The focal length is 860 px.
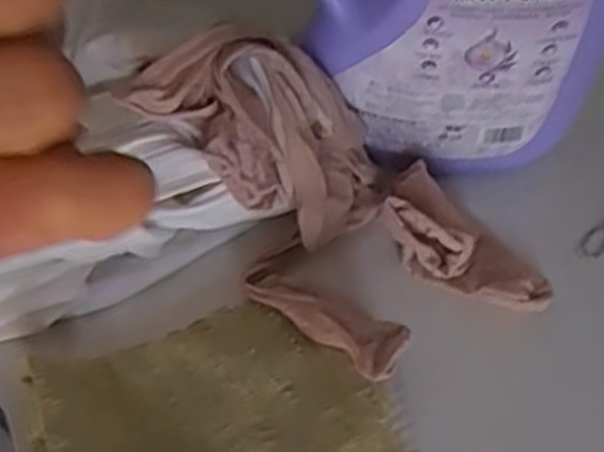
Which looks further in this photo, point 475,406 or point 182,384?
point 475,406

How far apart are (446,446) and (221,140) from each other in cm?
22.8

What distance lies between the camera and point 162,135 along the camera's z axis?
43.1cm

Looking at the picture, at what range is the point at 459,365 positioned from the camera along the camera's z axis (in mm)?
512

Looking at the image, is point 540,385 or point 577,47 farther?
point 540,385

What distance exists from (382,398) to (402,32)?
184 mm

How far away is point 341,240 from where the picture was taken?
1.657ft

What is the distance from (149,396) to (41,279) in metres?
0.08

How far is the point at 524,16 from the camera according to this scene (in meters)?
0.42

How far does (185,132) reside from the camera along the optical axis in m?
0.43

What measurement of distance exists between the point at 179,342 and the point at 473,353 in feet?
0.58

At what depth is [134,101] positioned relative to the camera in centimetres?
39.8

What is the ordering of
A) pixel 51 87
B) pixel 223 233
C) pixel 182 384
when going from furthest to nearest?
pixel 223 233 > pixel 182 384 > pixel 51 87

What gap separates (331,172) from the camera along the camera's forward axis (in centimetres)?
49.5

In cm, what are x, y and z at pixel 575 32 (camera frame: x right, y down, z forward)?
(13.7, -9.7, 43.1)

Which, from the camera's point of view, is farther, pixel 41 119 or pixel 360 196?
pixel 360 196

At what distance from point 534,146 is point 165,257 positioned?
0.744 feet

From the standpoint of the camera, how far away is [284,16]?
62.7cm

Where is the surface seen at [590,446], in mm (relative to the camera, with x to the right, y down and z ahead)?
(165, 127, 493)

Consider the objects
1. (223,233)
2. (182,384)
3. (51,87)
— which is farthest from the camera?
(223,233)

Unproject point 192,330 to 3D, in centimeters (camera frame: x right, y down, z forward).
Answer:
(-5.8, 5.6, 46.0)

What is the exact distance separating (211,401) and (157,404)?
0.03m

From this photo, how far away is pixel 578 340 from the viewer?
0.50 metres
